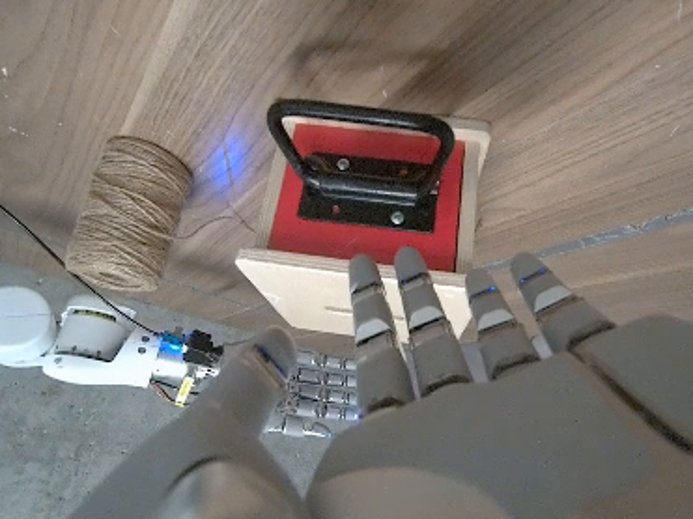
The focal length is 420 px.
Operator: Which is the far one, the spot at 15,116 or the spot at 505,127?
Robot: The spot at 15,116 is further away.
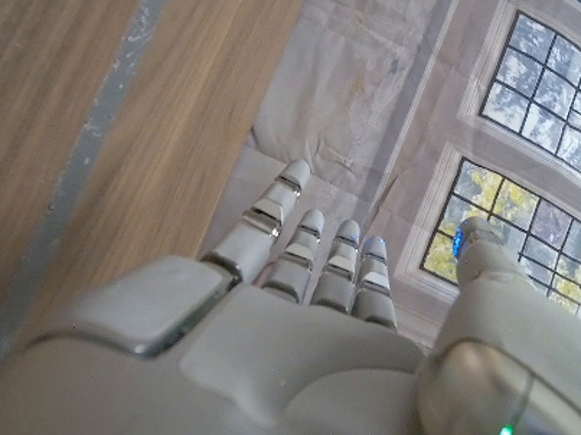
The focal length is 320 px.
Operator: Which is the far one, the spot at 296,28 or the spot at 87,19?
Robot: The spot at 296,28 is further away.
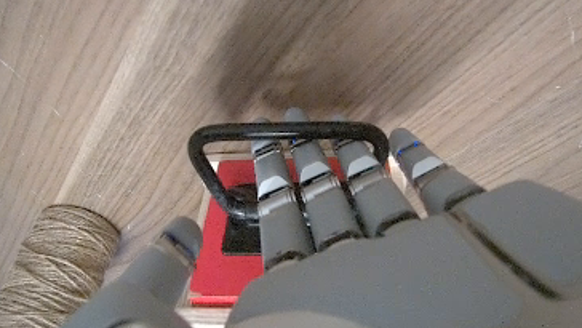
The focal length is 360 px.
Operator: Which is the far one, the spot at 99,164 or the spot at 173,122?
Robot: The spot at 99,164 is further away.
